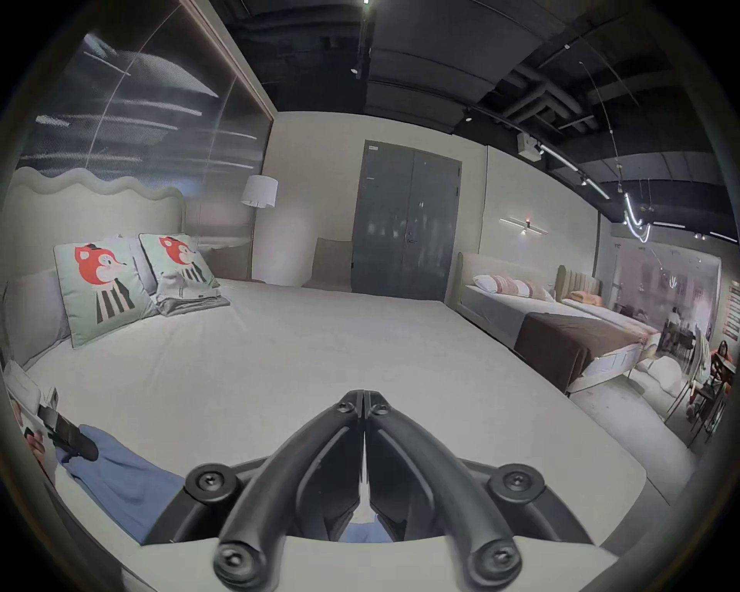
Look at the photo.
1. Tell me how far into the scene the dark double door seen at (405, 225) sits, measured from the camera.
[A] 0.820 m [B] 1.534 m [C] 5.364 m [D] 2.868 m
[D]
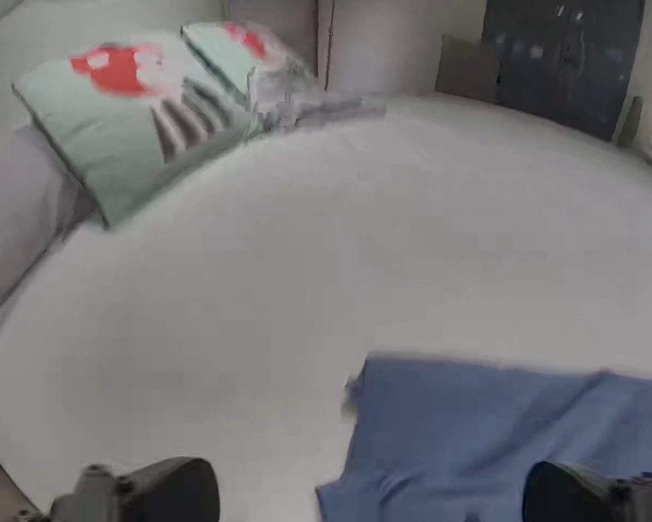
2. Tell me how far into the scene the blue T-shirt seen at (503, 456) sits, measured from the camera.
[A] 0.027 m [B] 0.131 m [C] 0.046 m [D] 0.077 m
[B]
